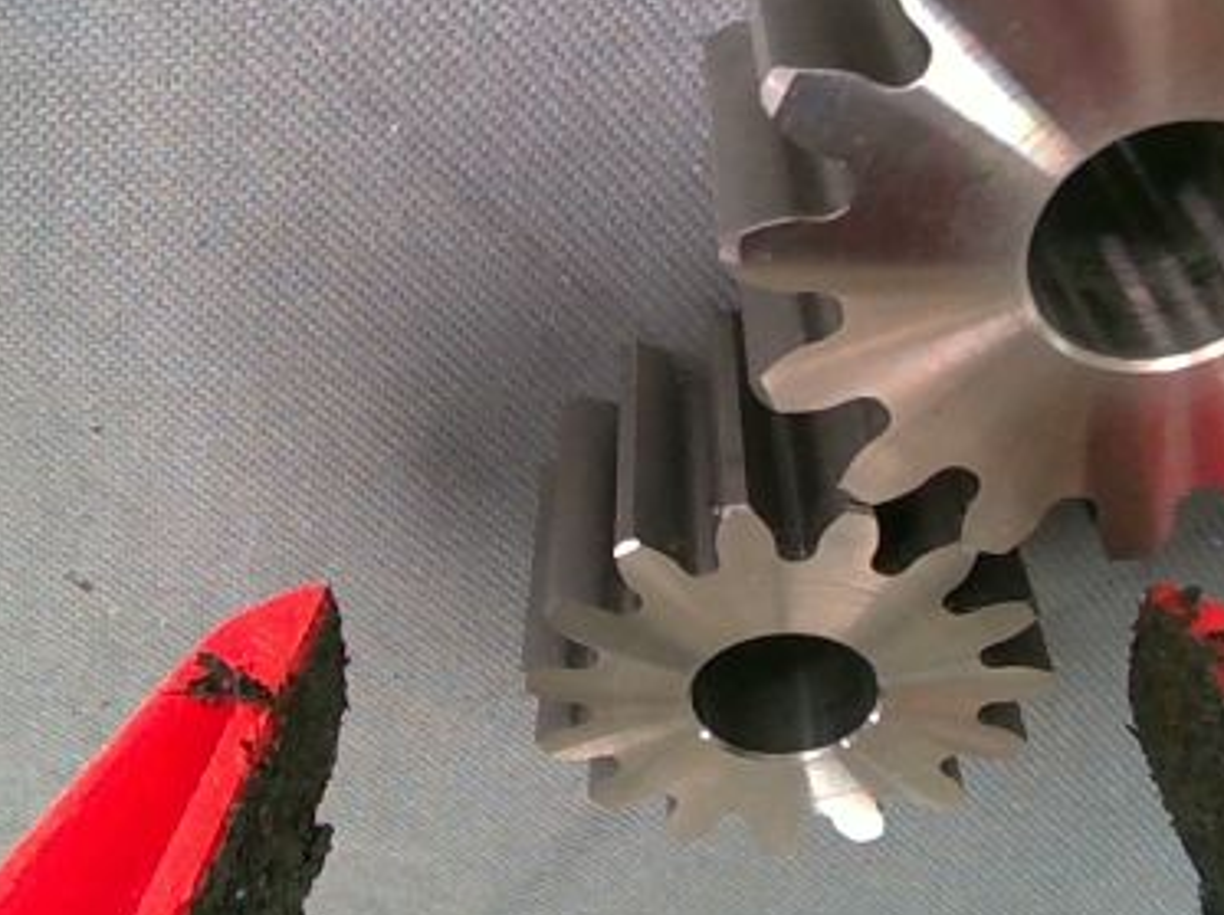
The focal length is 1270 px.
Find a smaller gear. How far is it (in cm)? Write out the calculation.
Location: (785, 673)
Edge pixels: (550, 473), (955, 775)
Size in pixels = sqrt((955 - 550)^2 + (775 - 473)^2) = 505 px
Physical size: about 4.1 cm
Depth = focal length * physical size / size in pixels = 1270 * 4.1 / 505 = 10.3 cm
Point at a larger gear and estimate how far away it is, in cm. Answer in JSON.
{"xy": [1176, 257], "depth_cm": 7.4}
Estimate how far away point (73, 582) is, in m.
0.128
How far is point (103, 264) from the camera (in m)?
0.108
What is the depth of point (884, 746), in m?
0.100
